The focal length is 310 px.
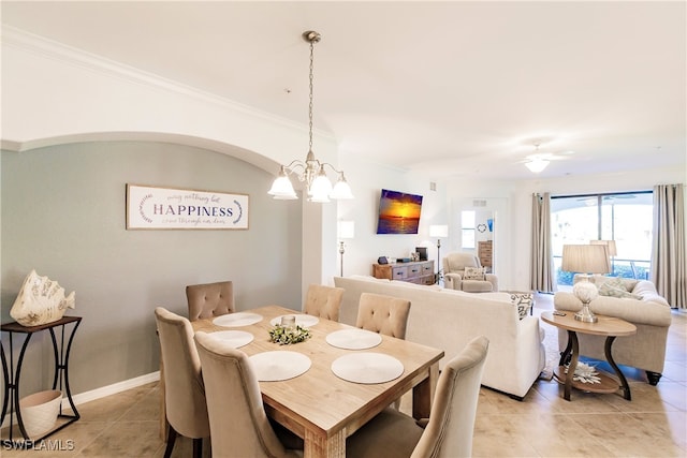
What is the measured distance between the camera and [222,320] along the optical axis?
2395 millimetres

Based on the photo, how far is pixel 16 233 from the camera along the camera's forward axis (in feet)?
7.39

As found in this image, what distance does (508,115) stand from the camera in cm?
324

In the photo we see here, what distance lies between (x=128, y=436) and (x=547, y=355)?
4222 mm

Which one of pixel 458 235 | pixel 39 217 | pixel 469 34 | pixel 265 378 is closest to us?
pixel 265 378

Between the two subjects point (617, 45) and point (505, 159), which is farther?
point (505, 159)

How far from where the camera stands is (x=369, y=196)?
542 centimetres

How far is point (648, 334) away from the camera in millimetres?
2932

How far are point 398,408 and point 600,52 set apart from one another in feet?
9.58

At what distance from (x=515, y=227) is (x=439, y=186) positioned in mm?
2132

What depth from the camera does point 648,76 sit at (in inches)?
94.7

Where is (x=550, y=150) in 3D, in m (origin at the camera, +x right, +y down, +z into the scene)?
(3.16, -1.20, 4.69)

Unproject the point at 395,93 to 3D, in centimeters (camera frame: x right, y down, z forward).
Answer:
(47, -122, 277)

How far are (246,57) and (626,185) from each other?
300 inches

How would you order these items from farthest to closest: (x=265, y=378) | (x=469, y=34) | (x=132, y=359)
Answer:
(x=132, y=359), (x=469, y=34), (x=265, y=378)

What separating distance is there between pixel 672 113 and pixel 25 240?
19.5 ft

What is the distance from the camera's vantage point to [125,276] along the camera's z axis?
2.77 m

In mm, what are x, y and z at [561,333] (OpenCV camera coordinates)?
(2421, 1154, 3395)

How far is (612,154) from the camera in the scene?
490 cm

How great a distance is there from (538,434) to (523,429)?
9 centimetres

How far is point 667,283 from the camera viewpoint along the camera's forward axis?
561cm

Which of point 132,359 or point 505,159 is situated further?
point 505,159
